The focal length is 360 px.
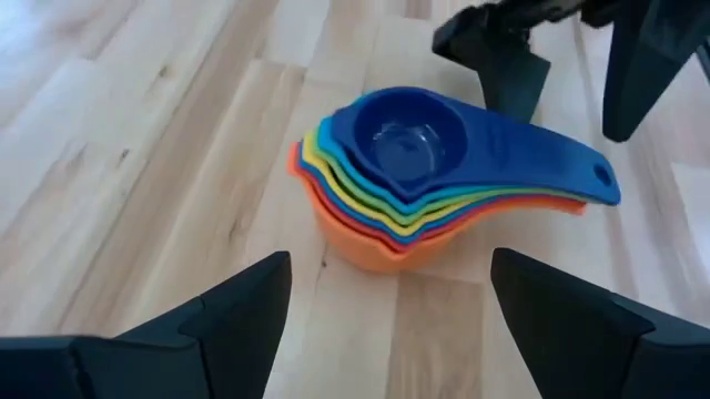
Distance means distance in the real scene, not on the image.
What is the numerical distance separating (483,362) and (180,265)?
0.164m

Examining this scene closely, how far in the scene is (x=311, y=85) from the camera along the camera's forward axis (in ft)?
0.899

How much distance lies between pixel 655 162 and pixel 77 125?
1.319 feet

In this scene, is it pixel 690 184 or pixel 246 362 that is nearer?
pixel 246 362

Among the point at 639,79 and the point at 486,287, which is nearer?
the point at 639,79

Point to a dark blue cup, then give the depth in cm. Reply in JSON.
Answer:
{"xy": [405, 137], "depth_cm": 17.0}

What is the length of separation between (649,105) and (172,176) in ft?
0.812

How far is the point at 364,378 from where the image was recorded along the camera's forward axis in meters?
0.169

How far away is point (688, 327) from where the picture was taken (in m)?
0.060

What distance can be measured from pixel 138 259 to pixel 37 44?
0.217m

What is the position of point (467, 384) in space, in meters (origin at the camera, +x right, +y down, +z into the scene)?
(0.052, 0.087, 0.171)

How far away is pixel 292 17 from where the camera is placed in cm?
32.0

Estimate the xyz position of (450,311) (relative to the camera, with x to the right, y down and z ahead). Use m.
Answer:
(0.049, 0.058, 0.189)

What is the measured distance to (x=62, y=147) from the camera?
22.6 centimetres

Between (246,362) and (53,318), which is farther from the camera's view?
(53,318)

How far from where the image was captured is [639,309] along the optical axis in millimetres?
66

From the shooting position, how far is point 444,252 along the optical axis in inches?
8.17

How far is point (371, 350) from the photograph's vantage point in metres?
0.176
